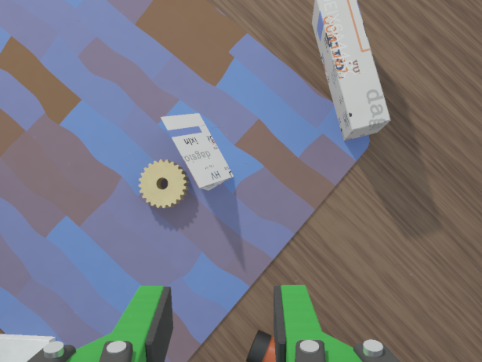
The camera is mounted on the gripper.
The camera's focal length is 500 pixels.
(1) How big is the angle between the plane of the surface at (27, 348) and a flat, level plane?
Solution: 0°
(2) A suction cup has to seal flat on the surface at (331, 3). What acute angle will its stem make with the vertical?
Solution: 0°
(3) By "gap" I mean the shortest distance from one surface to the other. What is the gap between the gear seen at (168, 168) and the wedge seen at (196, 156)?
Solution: 11 mm
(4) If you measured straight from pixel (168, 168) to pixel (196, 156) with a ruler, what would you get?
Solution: 39 mm
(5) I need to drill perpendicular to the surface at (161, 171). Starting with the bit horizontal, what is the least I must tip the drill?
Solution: 90°
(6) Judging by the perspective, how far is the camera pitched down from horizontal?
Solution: 84°
